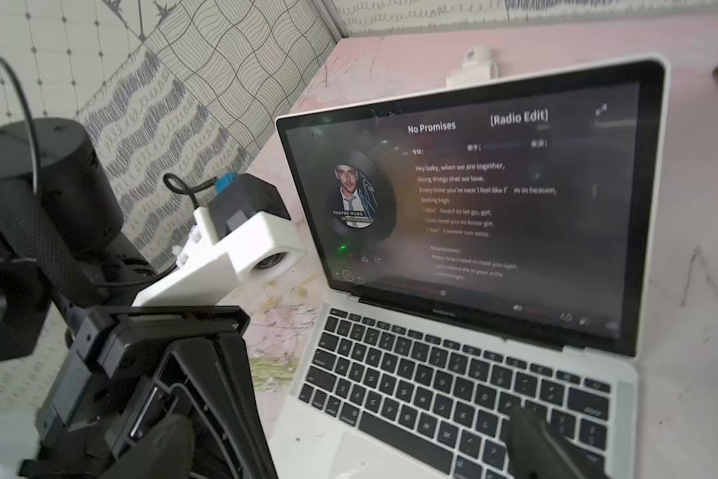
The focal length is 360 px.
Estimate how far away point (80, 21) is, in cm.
53.1
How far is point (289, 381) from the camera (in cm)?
42.9
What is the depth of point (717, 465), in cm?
22.9
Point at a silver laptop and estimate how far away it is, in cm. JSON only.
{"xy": [476, 196], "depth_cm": 27.9}
